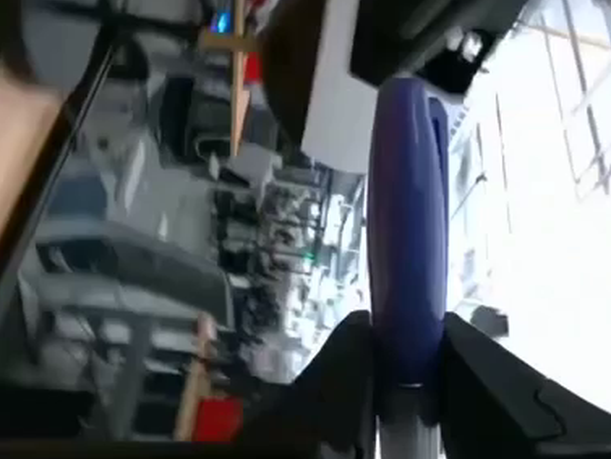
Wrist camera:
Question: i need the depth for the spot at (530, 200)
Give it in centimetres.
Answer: Roughly 405.3 cm from the viewpoint.

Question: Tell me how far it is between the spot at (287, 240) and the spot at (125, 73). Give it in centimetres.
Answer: Best guess: 365.9 cm.

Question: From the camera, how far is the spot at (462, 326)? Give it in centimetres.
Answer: That's 9.2 cm.

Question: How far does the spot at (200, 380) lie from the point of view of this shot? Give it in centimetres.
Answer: Approximately 263.5 cm.

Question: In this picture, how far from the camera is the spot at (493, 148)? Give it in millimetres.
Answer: The depth is 4619 mm.

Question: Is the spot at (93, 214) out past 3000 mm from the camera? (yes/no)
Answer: no

